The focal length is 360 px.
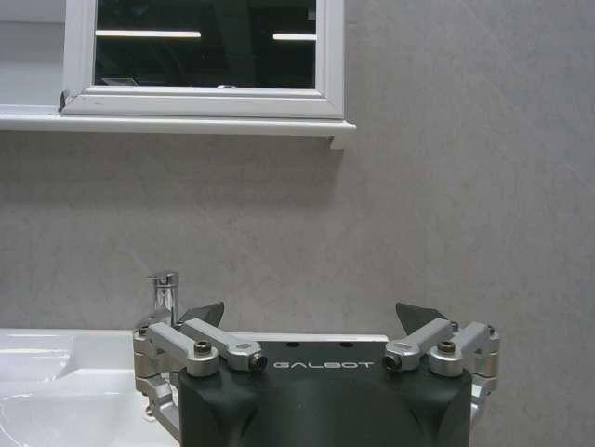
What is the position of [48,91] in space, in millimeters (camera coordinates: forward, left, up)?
(723, 492, 272)

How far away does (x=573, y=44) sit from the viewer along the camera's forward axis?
0.73m

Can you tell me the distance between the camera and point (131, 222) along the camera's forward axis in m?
0.71

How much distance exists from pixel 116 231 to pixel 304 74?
18.19 inches

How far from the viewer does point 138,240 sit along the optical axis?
707 mm

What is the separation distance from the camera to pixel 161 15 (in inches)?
24.89

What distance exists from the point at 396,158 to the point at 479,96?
21.3 centimetres

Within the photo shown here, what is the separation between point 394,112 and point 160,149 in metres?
0.47

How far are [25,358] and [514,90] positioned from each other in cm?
106.2

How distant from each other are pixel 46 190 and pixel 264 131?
455 mm

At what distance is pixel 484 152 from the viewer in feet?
2.36

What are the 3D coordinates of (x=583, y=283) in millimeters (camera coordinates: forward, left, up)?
(708, -572, -112)

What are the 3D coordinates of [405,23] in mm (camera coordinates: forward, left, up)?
(730, -229, 412)

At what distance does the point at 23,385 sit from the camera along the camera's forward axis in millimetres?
601

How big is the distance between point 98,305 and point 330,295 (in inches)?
17.82

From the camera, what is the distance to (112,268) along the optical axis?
704 mm

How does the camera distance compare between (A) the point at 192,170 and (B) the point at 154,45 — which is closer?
(B) the point at 154,45

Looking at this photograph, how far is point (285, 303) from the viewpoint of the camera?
27.81 inches

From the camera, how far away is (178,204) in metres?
0.71

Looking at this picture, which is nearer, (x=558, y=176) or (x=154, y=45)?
(x=154, y=45)
